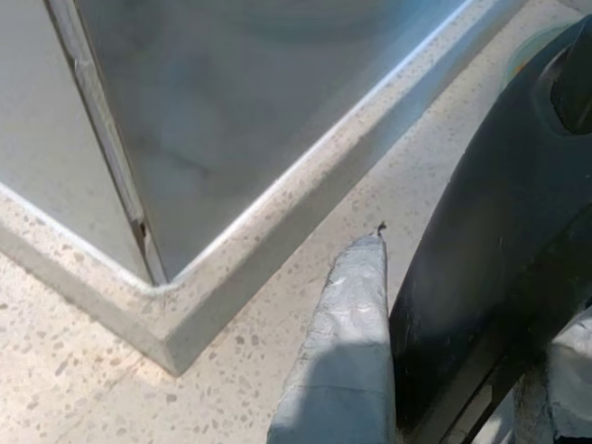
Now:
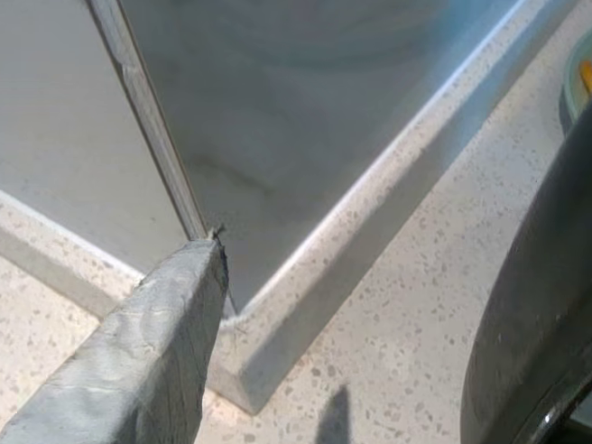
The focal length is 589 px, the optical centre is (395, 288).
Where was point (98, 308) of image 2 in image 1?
[27, 262]
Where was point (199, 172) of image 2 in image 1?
[140, 154]
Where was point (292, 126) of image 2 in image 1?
[234, 112]
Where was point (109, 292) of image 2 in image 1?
[40, 249]
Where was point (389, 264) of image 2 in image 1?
[319, 243]
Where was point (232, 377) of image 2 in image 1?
[158, 341]
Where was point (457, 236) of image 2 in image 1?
[386, 222]
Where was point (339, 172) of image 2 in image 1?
[278, 154]
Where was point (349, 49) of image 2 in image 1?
[296, 41]
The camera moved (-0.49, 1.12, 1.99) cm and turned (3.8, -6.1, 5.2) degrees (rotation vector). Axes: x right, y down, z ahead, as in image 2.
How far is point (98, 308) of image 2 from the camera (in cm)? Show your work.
In image 1: (27, 262)
Lens distortion: small
Without the rotation = (27, 262) rotated by (-3.8, 6.1, -5.2) degrees = (110, 330)
Parallax in y = 330 − 308 = 22 px
Pixels from centre = 330 − 288 = 42 px
Depth = (focal length × move down − pixels from centre × move ahead) ÷ parallax = (589 × 1.12 − 42 × 1.99) ÷ 22 = (659.68 − 83.58) ÷ 22 = 576.1 ÷ 22 = 26.2 cm
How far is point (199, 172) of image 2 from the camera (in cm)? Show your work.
In image 1: (140, 154)
Lens distortion: small
Without the rotation = (140, 154) rotated by (-3.8, 6.1, -5.2) degrees = (205, 219)
Parallax in y = 219 − 172 = 47 px
Pixels from centre = 219 − 288 = -69 px
Depth = (focal length × move down − pixels from centre × move ahead) ÷ parallax = (589 × 1.12 − (-69) × 1.99) ÷ 47 = (659.68 − (-137.31)) ÷ 47 = 796.99 ÷ 47 = 17.0 cm
